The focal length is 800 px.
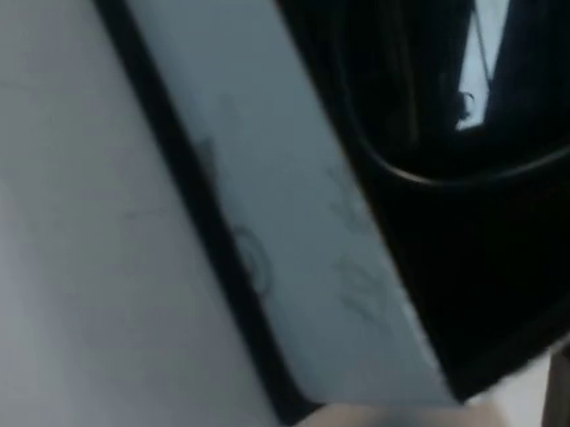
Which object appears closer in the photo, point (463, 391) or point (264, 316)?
point (463, 391)

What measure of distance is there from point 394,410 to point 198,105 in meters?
0.054

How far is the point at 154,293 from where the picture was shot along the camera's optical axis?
107mm

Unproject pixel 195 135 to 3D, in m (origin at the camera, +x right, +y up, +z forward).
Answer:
(-0.012, 0.011, 0.111)

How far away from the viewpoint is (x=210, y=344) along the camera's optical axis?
110 millimetres

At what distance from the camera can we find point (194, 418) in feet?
0.350

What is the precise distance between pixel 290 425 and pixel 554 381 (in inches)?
1.45

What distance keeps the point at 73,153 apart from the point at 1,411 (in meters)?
0.033

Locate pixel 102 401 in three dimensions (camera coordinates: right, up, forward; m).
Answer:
(-0.023, -0.024, 0.102)

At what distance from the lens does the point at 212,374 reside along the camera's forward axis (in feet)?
0.358

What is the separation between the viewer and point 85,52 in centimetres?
10.9

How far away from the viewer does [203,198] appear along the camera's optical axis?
0.113 m

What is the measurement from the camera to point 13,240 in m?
0.101

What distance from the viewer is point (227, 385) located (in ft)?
0.359

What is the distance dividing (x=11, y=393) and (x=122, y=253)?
22 mm

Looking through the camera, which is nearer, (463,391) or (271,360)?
(463,391)

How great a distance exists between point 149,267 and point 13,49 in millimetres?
32

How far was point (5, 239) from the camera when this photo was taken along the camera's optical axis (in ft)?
0.329

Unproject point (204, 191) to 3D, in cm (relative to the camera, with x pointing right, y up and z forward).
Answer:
(-1.1, 0.3, 11.3)

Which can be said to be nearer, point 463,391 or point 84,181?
point 463,391
